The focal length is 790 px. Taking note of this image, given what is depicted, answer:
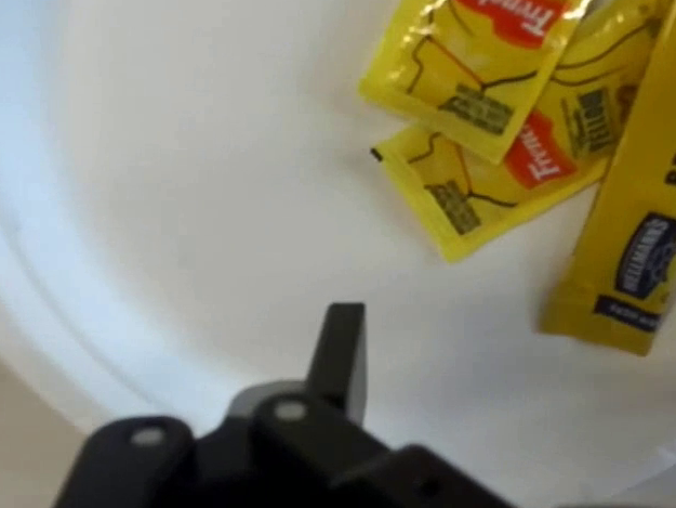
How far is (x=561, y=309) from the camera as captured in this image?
0.201 metres

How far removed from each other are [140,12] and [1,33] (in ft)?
0.100

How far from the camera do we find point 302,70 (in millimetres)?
185

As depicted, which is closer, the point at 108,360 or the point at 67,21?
the point at 67,21

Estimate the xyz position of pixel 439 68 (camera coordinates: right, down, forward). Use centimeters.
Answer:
(2.3, -4.2, 17.6)

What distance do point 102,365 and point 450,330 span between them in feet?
0.305

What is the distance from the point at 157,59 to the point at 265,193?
1.56 inches

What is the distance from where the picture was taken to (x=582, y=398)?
210 mm

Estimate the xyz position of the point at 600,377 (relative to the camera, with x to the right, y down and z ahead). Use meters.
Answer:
(0.071, 0.033, 0.207)

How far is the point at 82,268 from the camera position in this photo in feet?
0.689

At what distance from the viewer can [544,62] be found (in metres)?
0.174

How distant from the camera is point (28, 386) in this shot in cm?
22.6

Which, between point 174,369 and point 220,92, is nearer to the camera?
point 220,92

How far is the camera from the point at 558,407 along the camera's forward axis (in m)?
0.213

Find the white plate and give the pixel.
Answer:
(195, 124)

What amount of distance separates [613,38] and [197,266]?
0.382 ft

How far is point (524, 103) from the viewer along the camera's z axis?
17.8 cm
